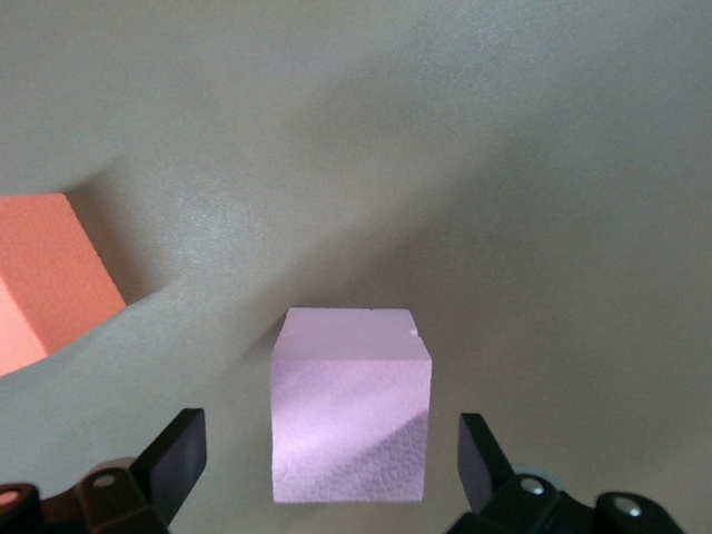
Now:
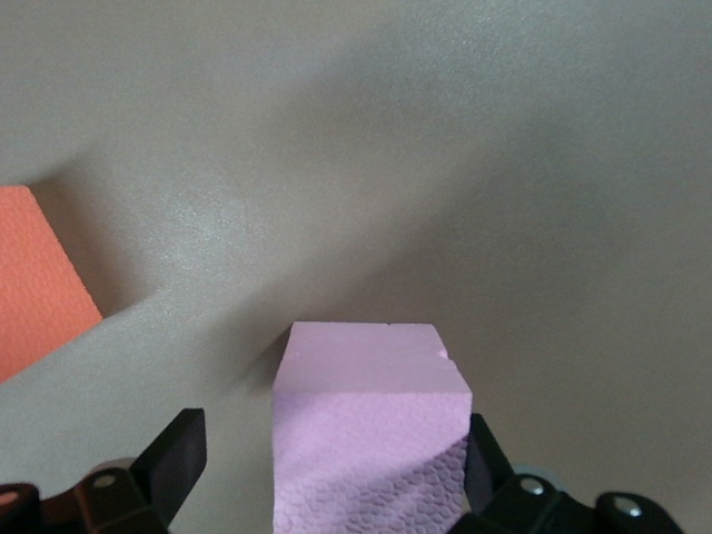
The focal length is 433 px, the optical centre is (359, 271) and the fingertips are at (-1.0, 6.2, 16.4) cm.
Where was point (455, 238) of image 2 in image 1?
[434, 235]
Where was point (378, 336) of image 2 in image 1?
[361, 318]
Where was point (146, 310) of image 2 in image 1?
[163, 298]
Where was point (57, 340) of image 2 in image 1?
[91, 322]
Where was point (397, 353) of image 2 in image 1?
[375, 331]
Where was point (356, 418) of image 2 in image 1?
[338, 380]
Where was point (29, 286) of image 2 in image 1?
[69, 277]
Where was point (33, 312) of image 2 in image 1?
[73, 298]
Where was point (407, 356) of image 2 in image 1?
[383, 334]
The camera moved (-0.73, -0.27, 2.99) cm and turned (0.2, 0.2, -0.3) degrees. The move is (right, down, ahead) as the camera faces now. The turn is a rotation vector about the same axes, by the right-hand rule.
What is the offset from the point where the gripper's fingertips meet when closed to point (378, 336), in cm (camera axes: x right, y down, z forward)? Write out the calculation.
In image 1: (361, 318)
Lens distortion: small
With the camera's turn undone = (361, 318) rotated by (-0.2, -0.2, 0.3) degrees = (359, 320)
Disparity in x = 359 - 378 = -19 px
Pixels from centre = 359 - 359 = 0 px
Depth = (focal length × move right - pixels from centre × move ahead) / disparity = (433 × (-0.73) - 0 × 2.99) / (-19) = (-316.09 - 0) / (-19) = -316.09 / (-19) = 16.6 cm
Right of the camera = (x - centre x) × depth / focal length = (378 - 359) × 16.6 / 433 = 0.7 cm
Down from the camera = (y - centre y) × depth / focal length = (336 - 271) × 16.6 / 433 = 2.5 cm
Offset = (right, down, depth) - fingertips = (0.7, 2.5, 16.6) - (-1.0, 6.2, 16.4) = (1.7, -3.7, 0.2) cm
Would closing now pinch that exact spot? no
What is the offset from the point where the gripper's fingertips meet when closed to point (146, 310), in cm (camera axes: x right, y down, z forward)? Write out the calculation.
In image 1: (163, 298)
Lens distortion: small
With the camera's turn undone = (163, 298) rotated by (-0.2, -0.2, 0.3) degrees = (161, 299)
Disparity in x = 161 - 146 = 15 px
Pixels from centre = 161 - 359 = -198 px
Depth = (focal length × move right - pixels from centre × move ahead) / disparity = (433 × (-0.73) - (-198) × 2.99) / 15 = (-316.09 - (-592.02)) / 15 = 275.93 / 15 = 18.4 cm
Right of the camera = (x - centre x) × depth / focal length = (146 - 359) × 18.4 / 433 = -9.1 cm
Down from the camera = (y - centre y) × depth / focal length = (310 - 271) × 18.4 / 433 = 1.7 cm
Offset = (right, down, depth) - fingertips = (-9.1, 1.7, 18.4) - (-1.0, 6.2, 16.4) = (-8.1, -4.5, 2.0) cm
Would closing now pinch that exact spot? no
